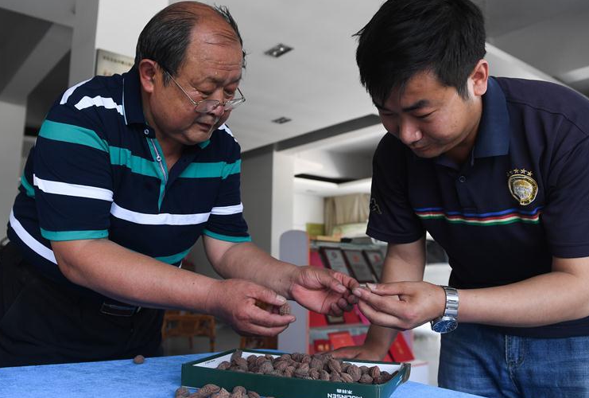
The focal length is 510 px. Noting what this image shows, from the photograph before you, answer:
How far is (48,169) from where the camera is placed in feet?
3.55

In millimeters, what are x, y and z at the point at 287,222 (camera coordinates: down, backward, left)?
(396, -8627, 124)

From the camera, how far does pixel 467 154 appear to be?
1251 mm

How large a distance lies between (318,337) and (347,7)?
2.38m

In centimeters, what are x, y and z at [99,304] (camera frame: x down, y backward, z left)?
(27, -128, 49)

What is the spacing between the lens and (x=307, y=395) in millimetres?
884

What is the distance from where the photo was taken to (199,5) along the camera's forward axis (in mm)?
1262

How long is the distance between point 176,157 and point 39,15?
3222 millimetres

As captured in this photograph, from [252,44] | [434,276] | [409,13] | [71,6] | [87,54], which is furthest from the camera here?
[434,276]

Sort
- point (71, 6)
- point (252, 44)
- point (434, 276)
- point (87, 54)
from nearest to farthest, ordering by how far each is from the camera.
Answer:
point (87, 54) < point (71, 6) < point (252, 44) < point (434, 276)

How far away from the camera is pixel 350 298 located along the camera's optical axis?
4.10ft

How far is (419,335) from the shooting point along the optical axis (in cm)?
779

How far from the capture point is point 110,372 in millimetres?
1071

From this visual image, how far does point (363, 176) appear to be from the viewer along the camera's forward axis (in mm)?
11630

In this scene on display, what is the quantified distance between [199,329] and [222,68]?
495 cm

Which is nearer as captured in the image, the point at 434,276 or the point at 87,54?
the point at 87,54

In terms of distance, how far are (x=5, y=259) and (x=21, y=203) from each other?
17cm

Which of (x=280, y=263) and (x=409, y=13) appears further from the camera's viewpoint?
(x=280, y=263)

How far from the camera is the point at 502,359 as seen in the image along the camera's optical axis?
1264 mm

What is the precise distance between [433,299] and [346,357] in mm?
347

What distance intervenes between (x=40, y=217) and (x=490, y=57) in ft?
15.0

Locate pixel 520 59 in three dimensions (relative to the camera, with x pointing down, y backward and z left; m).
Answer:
(-1.56, -5.84, -2.51)

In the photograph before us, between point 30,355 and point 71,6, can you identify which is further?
point 71,6
